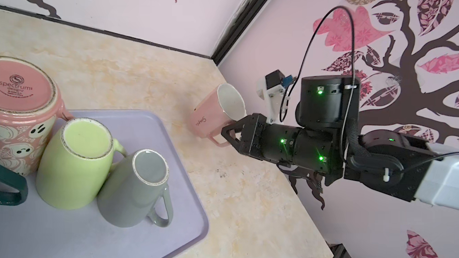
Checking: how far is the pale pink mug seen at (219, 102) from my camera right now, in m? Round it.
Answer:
Somewhere near 0.46 meters.
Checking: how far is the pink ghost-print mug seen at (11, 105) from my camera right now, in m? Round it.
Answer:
Somewhere near 0.22 meters.
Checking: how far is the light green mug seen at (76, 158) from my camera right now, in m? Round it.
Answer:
Somewhere near 0.25 meters.
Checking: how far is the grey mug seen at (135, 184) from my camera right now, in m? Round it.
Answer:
Somewhere near 0.28 meters.
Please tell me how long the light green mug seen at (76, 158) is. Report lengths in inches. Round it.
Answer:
Around 5 inches, longest side.
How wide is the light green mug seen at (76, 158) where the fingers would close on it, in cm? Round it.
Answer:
My estimate is 8 centimeters.
